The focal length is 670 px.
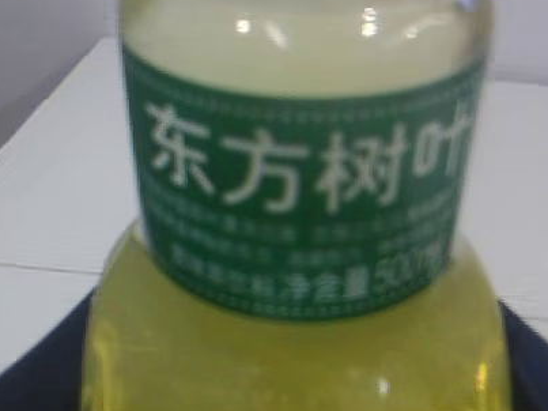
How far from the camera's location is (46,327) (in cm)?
48.5

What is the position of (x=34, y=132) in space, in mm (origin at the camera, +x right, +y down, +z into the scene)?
(-263, -80, 737)

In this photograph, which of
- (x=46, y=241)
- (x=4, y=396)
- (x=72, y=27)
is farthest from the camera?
(x=72, y=27)

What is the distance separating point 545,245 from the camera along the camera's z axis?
2.096 ft

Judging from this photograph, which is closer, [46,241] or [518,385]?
[518,385]

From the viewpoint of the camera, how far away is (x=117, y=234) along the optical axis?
58.8 cm

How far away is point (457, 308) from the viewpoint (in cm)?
10.5

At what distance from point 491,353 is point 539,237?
1.973ft

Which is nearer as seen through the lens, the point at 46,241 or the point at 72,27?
the point at 46,241

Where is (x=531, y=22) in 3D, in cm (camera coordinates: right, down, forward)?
(39.5, -28.1, 101.0)

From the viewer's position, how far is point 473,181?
73.6 centimetres

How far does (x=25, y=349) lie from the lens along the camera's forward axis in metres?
0.466

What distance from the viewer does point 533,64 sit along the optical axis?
104.4 cm

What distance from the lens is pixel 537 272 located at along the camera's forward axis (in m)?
0.598

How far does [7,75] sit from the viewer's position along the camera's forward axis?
1.039 m

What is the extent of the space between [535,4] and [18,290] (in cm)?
84.2

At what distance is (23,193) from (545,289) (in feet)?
1.554

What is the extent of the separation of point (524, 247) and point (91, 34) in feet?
2.291

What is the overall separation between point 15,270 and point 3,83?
1.989 ft

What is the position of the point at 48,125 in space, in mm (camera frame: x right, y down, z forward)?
(-254, -90, 752)

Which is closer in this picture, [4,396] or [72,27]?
[4,396]

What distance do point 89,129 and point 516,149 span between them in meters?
0.511

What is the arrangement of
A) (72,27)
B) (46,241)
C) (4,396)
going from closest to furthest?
(4,396) < (46,241) < (72,27)
